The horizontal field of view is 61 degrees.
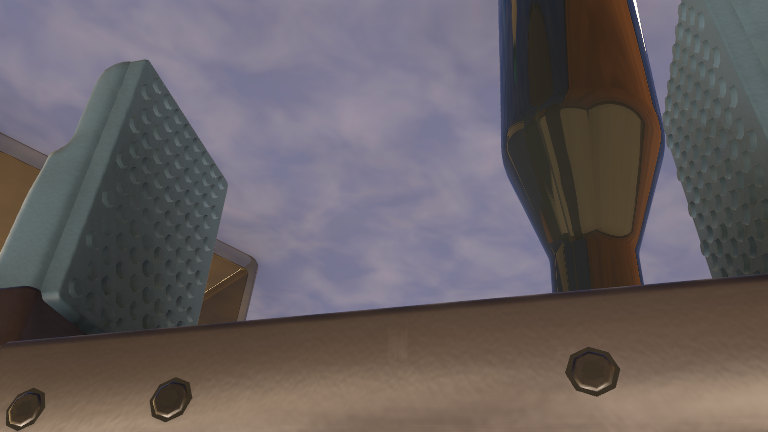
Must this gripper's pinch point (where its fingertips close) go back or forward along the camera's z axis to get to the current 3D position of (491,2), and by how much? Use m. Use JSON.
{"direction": "forward", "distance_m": 0.169}

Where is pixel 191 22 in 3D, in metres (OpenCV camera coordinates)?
(-0.094, -0.095, 0.322)

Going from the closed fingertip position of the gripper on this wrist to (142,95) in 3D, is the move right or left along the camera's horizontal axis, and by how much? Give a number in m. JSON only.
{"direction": "left", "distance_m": 0.050}

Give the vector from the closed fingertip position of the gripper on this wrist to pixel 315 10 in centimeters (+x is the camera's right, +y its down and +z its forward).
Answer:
(-3.9, -7.3, 18.1)

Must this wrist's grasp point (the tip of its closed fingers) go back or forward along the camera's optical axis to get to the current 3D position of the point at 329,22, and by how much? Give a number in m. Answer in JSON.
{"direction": "forward", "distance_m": 0.186}

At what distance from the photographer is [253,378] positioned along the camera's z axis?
0.226 feet

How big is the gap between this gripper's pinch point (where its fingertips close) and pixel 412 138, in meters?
0.247

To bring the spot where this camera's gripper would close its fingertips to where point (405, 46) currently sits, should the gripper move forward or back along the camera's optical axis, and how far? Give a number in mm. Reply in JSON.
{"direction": "forward", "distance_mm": 193}

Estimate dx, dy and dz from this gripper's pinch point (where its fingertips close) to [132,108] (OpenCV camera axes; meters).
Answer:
(-0.051, 0.005, -0.013)

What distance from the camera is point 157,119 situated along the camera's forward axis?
0.124 meters

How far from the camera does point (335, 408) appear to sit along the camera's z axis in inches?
2.55

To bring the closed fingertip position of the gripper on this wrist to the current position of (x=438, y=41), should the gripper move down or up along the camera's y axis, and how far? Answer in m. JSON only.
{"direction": "up", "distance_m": 0.060}

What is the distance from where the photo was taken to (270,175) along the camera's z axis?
0.414 metres

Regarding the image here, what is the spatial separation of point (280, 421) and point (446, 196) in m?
0.355

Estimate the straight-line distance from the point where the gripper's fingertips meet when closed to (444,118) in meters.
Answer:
0.234

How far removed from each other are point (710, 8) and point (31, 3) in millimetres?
323

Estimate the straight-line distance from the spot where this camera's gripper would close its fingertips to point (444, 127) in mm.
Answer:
239

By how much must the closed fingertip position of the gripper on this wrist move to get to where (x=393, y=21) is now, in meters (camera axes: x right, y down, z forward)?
(-0.002, -0.068, 0.182)

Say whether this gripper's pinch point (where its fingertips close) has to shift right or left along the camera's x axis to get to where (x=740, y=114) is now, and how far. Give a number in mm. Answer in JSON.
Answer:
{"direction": "right", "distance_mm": 42}

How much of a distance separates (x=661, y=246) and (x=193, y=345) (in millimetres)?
419
